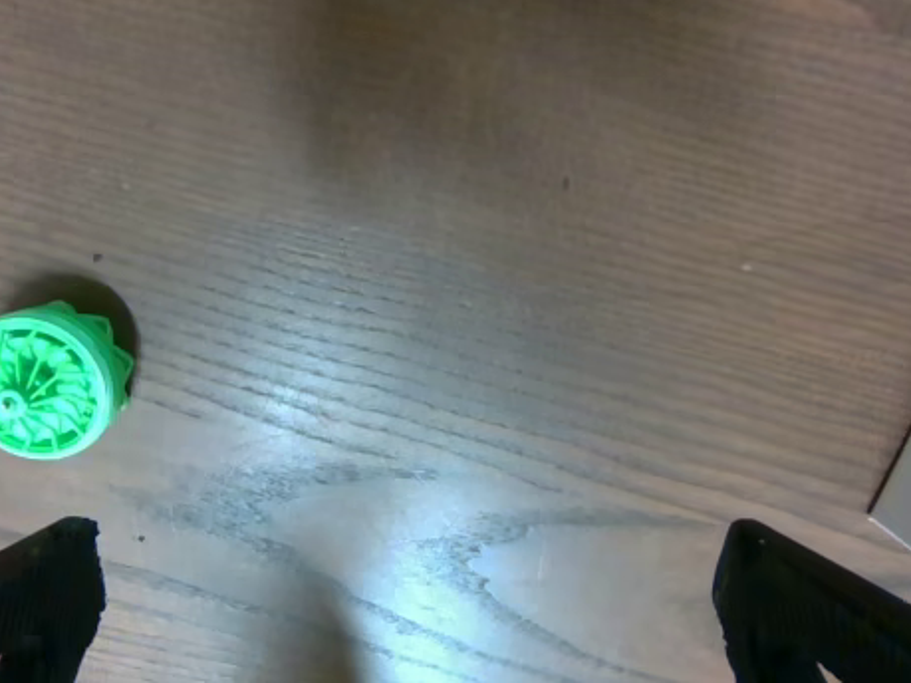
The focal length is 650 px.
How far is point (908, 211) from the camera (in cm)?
22.1
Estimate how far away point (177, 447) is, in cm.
24.4
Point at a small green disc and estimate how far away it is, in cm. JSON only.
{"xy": [44, 368], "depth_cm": 21.2}
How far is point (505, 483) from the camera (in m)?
0.247
